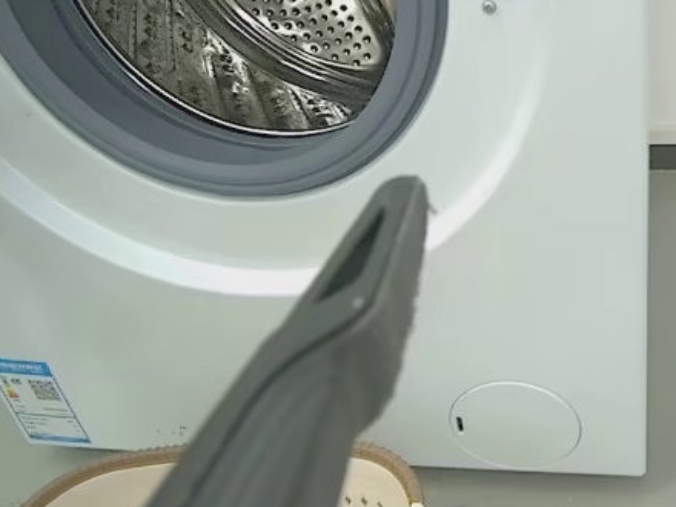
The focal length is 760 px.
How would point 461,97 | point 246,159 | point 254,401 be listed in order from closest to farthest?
point 254,401 → point 461,97 → point 246,159

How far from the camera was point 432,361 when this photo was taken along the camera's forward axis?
0.647 metres

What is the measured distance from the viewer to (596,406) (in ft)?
2.048

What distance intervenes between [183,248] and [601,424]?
0.374 meters

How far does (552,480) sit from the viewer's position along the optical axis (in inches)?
28.44

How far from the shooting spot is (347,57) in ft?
3.067

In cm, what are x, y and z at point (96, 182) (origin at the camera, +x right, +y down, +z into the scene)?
(-18.4, -5.9, 67.1)

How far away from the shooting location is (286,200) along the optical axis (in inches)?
24.32

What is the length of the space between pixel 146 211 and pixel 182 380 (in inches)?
6.62

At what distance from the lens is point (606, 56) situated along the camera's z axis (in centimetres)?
44.2

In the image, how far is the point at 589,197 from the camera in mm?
507

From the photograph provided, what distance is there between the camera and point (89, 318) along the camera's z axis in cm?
74.1

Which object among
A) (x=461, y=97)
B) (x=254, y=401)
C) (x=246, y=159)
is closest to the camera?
(x=254, y=401)

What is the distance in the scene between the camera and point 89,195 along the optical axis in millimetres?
681

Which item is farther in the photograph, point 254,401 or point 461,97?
point 461,97

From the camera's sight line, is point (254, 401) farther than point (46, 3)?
No

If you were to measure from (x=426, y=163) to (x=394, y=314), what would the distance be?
0.466 metres

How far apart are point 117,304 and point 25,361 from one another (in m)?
0.142

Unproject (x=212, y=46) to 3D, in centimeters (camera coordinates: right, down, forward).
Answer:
(-13.6, -22.9, 88.8)

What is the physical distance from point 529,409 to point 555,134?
0.876 ft

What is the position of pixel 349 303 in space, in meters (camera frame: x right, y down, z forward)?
(0.001, 0.006, 0.093)

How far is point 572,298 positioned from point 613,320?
1.48 inches
